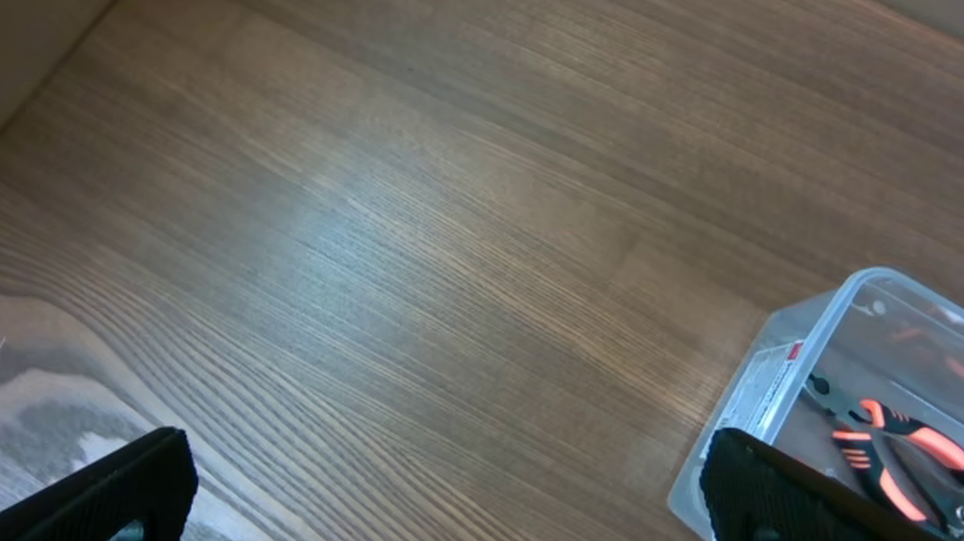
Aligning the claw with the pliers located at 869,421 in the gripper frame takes 28.4 cm to the right and 18.5 cm down.
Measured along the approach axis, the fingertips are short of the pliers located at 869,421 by 20.9 cm.
